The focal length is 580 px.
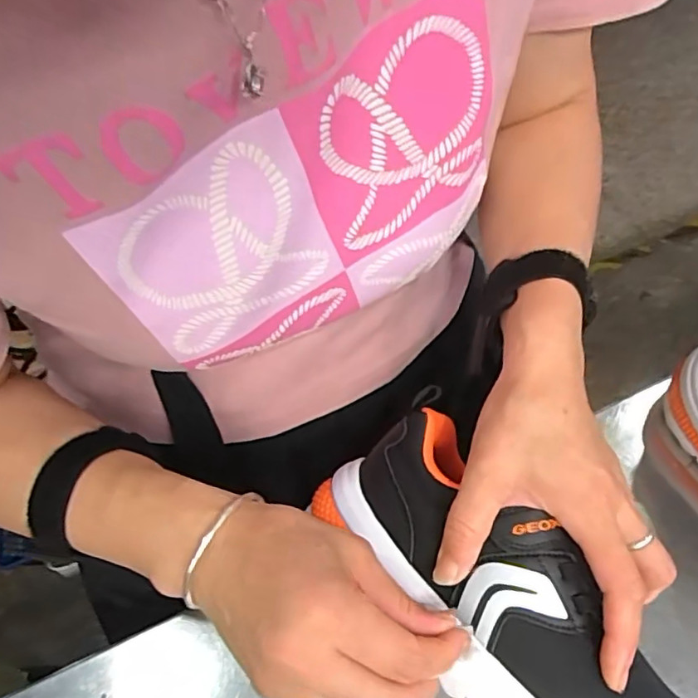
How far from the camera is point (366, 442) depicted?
0.426m

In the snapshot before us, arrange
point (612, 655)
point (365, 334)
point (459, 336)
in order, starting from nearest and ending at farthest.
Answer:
1. point (612, 655)
2. point (365, 334)
3. point (459, 336)

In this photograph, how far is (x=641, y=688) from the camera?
24.2 centimetres

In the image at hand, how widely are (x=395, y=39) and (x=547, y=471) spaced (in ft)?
0.647

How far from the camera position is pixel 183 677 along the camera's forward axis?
1.123ft

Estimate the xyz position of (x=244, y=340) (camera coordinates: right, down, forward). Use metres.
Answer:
(-0.054, 0.000, 0.324)

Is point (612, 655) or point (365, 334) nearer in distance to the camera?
point (612, 655)

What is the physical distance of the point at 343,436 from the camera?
42.0 cm

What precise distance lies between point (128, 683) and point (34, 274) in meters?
0.256

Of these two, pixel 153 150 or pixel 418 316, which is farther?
pixel 418 316

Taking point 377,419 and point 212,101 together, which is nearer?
point 212,101

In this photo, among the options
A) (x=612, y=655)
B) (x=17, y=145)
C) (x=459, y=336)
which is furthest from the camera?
(x=459, y=336)

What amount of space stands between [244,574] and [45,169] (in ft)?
0.552

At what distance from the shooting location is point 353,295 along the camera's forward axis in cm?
34.3

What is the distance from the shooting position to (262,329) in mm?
325

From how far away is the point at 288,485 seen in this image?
430mm

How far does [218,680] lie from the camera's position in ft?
1.102

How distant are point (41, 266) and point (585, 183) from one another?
0.961ft

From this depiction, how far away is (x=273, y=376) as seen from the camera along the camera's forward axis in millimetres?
381

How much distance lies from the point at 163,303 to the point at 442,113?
6.16 inches

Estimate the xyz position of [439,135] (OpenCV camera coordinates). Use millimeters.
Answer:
(46, -97, 295)

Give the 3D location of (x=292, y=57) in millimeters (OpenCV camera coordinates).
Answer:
(-19, -107, 245)

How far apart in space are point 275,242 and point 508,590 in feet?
0.654
